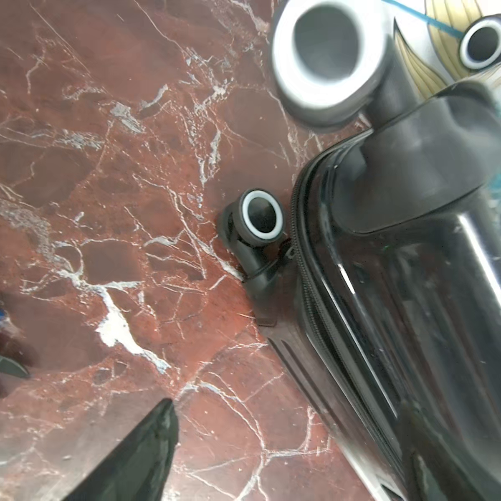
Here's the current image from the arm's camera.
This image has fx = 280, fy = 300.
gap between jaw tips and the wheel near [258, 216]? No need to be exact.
I'd put it at 199 mm.
